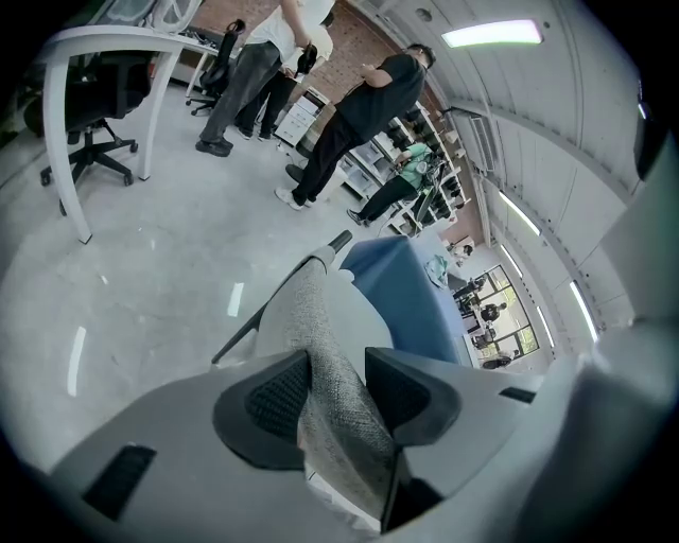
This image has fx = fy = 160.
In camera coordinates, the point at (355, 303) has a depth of 0.51 m.
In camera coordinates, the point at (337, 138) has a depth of 0.95 m.
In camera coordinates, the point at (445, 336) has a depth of 0.40 m.
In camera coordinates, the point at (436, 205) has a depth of 3.09 m.
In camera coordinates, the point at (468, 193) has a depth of 3.29 m.
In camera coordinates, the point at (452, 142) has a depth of 2.01 m.
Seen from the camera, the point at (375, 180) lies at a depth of 2.62 m.
